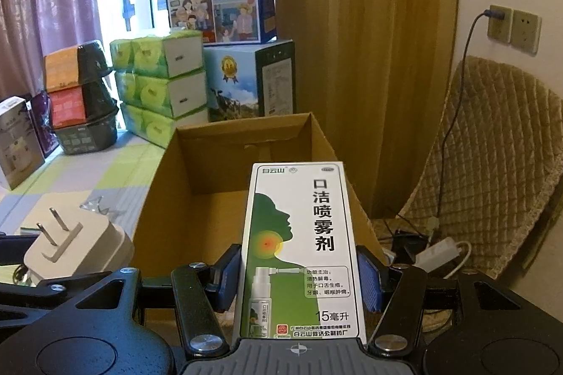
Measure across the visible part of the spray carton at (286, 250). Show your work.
Physical size ~ 4.9 cm
Opposite edges: (241, 252), (355, 249)
Size in the image = sqrt((355 - 241)**2 + (252 - 249)**2) = 114 px
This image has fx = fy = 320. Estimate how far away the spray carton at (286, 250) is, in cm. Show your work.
Depth = focal length * physical size / size in the image = 320 * 4.9 / 114 = 13.8 cm
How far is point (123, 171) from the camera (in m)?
0.591
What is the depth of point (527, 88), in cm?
48.6
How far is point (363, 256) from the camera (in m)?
0.124
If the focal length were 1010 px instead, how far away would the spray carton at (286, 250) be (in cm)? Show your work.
Depth = focal length * physical size / size in the image = 1010 * 4.9 / 114 = 43.4 cm
